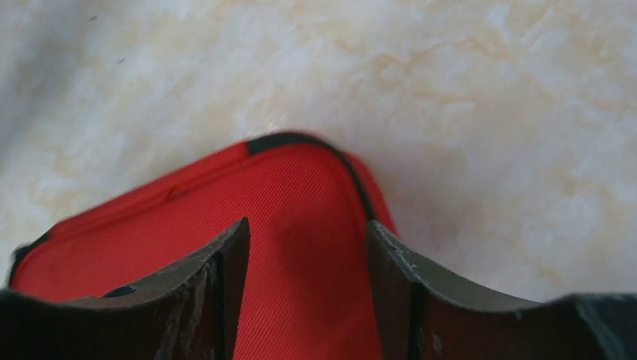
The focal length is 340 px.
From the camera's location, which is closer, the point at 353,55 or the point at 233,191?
the point at 233,191

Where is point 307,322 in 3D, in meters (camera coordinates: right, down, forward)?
(-0.005, 0.069, 0.160)

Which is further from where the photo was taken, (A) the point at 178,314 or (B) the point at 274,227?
(B) the point at 274,227

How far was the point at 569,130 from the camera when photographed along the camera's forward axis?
0.697ft

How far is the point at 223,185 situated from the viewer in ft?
0.604

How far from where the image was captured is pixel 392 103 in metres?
0.247

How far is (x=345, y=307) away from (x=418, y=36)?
0.196 m

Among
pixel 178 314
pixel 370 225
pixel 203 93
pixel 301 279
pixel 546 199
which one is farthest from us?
pixel 203 93

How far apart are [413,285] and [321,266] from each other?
0.279 feet

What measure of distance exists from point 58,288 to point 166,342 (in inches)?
8.25

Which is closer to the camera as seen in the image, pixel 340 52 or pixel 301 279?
pixel 301 279

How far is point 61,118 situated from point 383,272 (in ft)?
1.280

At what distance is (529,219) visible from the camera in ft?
0.710

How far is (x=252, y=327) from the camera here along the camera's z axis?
0.167 meters

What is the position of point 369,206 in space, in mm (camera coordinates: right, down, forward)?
(25, 13, 166)

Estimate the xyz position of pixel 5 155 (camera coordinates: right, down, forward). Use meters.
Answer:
(-0.355, -0.028, 0.373)

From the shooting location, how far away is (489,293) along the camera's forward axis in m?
0.073

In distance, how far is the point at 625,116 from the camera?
0.204m

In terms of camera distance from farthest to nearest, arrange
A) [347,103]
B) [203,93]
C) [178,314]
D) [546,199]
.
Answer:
[203,93] > [347,103] > [546,199] > [178,314]

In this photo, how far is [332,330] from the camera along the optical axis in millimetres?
157

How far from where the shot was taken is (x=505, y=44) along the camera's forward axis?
226mm

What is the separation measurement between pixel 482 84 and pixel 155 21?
0.296 m

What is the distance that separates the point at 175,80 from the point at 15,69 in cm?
22.7
